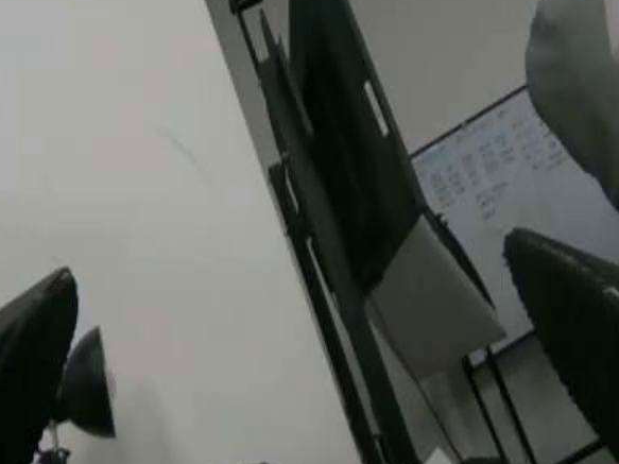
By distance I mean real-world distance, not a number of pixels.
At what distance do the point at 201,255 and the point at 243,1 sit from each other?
2.757 feet

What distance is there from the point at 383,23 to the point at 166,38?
2.682 metres

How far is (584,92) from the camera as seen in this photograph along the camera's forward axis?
1.338 m

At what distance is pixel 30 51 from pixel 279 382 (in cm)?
69.2

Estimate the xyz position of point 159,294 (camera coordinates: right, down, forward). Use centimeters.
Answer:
(-26.6, 8.4, 89.0)

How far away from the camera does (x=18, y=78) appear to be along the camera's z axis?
95.3cm

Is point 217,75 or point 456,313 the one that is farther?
point 456,313

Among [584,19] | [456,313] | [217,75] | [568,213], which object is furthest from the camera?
[568,213]

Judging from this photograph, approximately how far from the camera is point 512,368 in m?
3.123

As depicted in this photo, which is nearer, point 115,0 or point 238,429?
point 238,429

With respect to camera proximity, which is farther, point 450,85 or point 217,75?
point 450,85

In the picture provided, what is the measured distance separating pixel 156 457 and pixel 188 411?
77mm

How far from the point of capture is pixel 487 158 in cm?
297.0

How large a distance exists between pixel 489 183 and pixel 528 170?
0.720 ft

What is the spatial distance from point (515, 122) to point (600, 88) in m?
1.781

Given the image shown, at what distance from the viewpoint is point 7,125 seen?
93.4cm

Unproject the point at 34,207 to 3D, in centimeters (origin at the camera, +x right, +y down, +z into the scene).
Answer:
(-51.6, -3.4, 90.9)

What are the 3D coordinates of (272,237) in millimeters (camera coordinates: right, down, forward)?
(-68, 7, 914)

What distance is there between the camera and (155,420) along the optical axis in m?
0.851

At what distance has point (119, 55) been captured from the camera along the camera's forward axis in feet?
3.184

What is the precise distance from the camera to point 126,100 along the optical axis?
3.130ft

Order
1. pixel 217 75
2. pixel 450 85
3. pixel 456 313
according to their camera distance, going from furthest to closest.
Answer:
pixel 450 85 > pixel 456 313 > pixel 217 75

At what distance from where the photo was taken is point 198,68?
97.1cm
